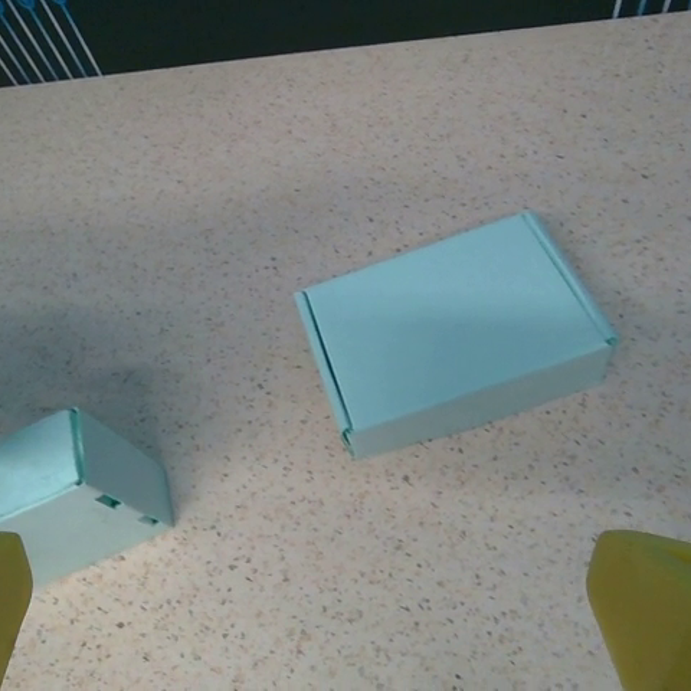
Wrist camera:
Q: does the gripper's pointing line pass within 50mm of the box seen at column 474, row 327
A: no
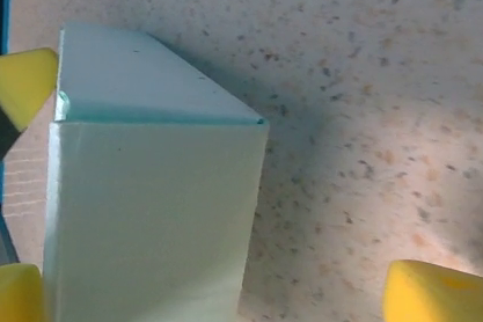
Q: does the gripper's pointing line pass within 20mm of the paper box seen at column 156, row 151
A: no
